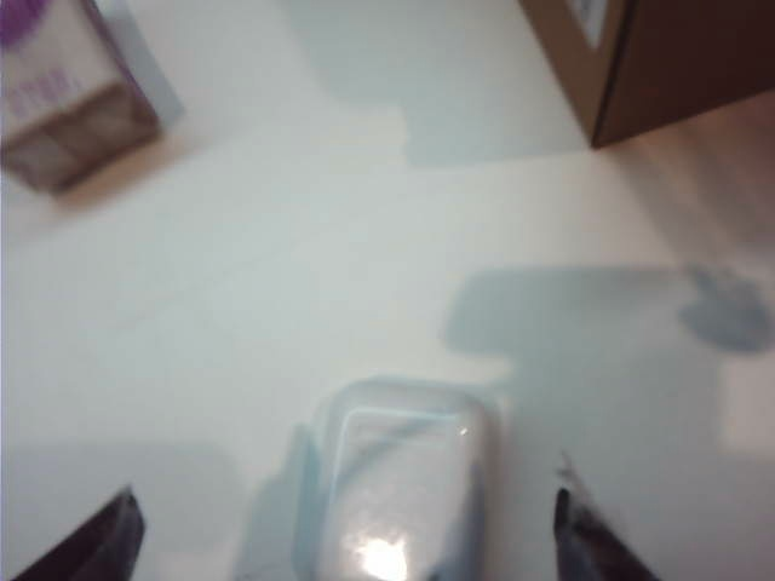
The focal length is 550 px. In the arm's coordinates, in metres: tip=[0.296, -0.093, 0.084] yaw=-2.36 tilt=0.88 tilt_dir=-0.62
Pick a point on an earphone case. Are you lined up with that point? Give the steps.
Earphone case: pixel (400, 484)
Spot straight below the gripper: (393, 509)
Offset right in the picture ≈ 0.002 m
Offset up in the picture ≈ 0.005 m
Picture right, in the arm's axes = (cos(yaw), sin(yaw)) = (cos(-2.36), sin(-2.36)) = (-0.710, -0.704)
Picture up, in the arm's axes = (-sin(yaw), cos(yaw)) = (0.704, -0.710)
Move = offset right · picture right + offset up · picture up = 0.002 · (-0.710, -0.704) + 0.005 · (0.704, -0.710) = (0.002, -0.005) m
Target = tip + move = (0.296, -0.093) + (0.002, -0.005) = (0.298, -0.098) m
Length of the move = √(0.002² + (-0.005)²) = 0.005 m
Lined up (within 0.02 m)? 0.005 < 0.02, so yes
